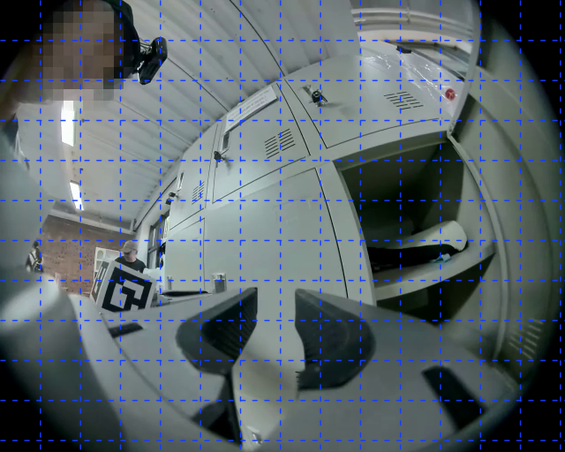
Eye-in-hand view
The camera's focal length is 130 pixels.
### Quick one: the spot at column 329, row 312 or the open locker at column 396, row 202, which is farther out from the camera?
the open locker at column 396, row 202

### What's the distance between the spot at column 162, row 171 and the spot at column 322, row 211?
2581 mm

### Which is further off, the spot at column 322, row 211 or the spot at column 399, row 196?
the spot at column 399, row 196

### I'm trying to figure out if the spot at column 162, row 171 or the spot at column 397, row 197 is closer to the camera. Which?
the spot at column 397, row 197

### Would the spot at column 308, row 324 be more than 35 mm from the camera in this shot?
yes

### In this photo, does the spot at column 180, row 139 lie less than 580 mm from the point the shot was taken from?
no

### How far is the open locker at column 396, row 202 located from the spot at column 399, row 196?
27 mm

